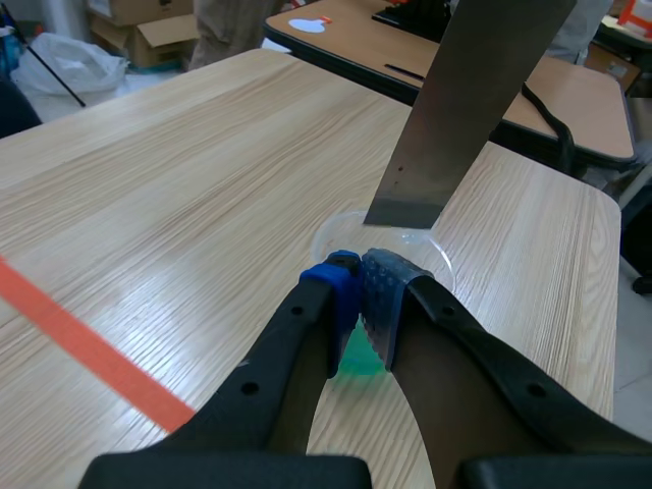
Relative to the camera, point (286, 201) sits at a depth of 41 centimetres.
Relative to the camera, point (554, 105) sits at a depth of 71 centimetres.
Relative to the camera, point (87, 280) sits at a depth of 30 centimetres.
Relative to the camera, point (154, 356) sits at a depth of 27 centimetres.
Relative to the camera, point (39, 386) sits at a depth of 25 centimetres.
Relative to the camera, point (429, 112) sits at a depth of 17 centimetres.
